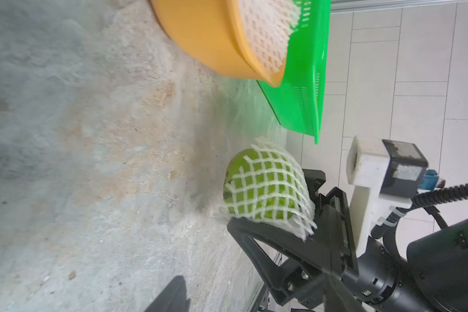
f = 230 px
please estimate depth for the green basket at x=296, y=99
Measure in millimeters. A rough figure will do. Tell me briefly. Its depth is about 363 mm.
Relative to the gripper, is the green basket on the left? (yes/no) No.
